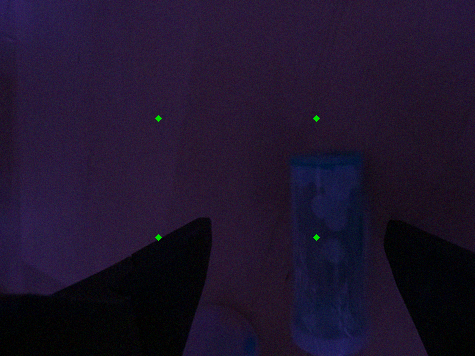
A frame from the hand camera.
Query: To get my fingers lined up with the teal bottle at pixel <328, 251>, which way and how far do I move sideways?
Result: Right by 0.3 inches.
